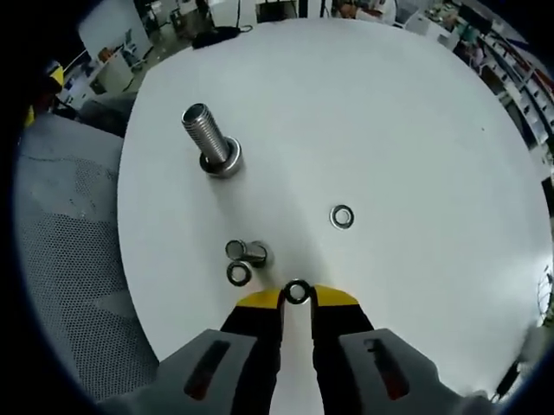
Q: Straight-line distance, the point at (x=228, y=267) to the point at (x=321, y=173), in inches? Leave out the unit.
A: 4.1
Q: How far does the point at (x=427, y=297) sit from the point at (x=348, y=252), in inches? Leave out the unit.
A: 3.6
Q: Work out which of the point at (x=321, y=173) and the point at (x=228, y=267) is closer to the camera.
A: point at (x=228, y=267)
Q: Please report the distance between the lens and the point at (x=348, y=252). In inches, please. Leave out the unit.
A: 5.1
